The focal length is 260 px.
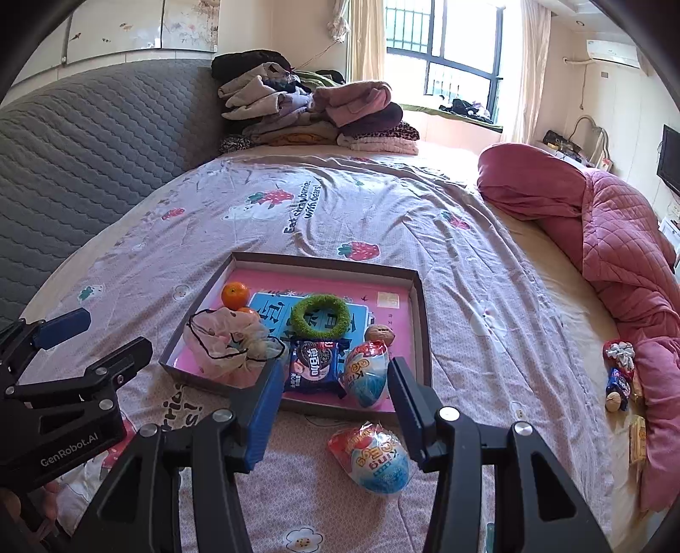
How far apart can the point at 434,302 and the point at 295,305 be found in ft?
0.66

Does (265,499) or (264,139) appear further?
(264,139)

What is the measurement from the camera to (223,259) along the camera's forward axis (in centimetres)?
41.1

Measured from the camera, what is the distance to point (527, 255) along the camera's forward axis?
485mm

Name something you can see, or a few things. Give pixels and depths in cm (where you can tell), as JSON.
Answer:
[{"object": "green ring", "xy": [319, 316]}, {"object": "cookie packet", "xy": [313, 365], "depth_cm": 24.5}, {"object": "shallow pink-lined box tray", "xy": [422, 306], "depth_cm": 32.1}, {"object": "walnut", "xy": [613, 403]}, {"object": "pink quilt", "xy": [612, 229]}, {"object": "foil egg", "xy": [366, 373], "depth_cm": 21.3}]

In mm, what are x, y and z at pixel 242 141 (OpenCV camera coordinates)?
(-459, -747, 1030)

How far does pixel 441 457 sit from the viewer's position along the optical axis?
2.53 inches

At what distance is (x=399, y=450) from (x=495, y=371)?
184 millimetres

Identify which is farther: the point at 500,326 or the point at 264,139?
the point at 264,139

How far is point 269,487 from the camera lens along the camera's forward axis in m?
0.18

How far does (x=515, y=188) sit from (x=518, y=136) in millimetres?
2388

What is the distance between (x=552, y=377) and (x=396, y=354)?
0.23m

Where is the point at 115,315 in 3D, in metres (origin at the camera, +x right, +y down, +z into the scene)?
(-0.356, 0.029, 0.305)

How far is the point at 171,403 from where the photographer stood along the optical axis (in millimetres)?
225

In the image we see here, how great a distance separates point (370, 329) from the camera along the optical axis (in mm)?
293

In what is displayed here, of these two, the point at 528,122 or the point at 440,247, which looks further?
the point at 528,122

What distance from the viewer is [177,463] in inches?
2.38

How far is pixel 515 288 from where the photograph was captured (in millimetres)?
388
